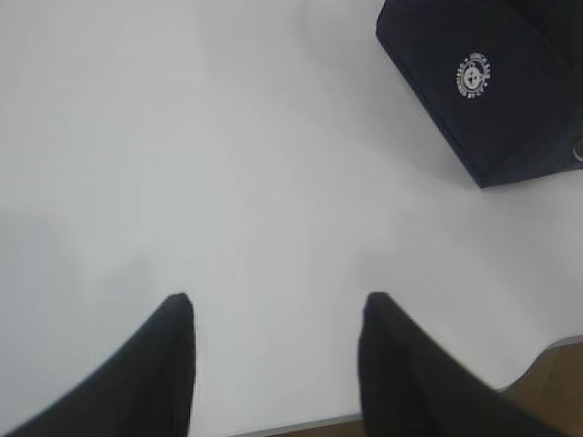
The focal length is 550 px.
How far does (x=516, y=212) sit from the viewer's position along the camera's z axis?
434 mm

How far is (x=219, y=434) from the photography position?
33.9 centimetres

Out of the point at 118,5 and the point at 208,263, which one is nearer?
the point at 208,263

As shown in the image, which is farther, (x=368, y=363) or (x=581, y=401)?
(x=581, y=401)

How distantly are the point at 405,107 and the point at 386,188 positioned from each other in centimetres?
9.5

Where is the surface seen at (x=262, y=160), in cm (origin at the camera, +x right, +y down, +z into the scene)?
(-2.5, -4.9, 46.3)

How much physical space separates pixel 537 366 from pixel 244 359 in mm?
190

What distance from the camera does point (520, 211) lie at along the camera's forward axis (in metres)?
0.434

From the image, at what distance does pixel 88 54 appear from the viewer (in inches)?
21.23

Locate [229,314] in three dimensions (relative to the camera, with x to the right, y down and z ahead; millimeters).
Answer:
(-43, 66, 384)

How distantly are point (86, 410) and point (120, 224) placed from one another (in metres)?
0.367

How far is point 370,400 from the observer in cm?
11.0

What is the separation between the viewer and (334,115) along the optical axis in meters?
0.492

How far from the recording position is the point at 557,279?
15.81 inches

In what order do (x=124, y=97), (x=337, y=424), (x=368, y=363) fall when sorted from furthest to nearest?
(x=124, y=97)
(x=337, y=424)
(x=368, y=363)

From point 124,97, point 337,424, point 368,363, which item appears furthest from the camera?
point 124,97

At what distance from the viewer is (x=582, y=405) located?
1.194 ft

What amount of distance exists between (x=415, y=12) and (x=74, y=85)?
1.051ft

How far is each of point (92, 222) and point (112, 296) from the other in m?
0.069

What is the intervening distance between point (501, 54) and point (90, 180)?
13.06 inches

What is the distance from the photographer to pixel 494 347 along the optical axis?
0.373 m

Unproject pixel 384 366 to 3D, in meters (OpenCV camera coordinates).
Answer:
(0.016, 0.026, 0.099)
